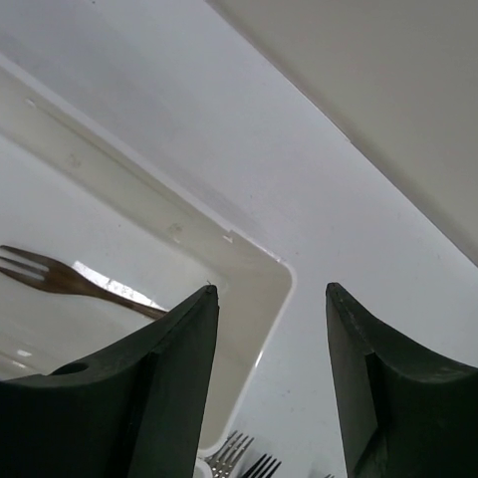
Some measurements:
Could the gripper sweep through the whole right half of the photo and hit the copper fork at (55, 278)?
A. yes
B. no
B. no
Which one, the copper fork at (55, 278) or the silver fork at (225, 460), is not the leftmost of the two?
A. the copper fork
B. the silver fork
B. the silver fork
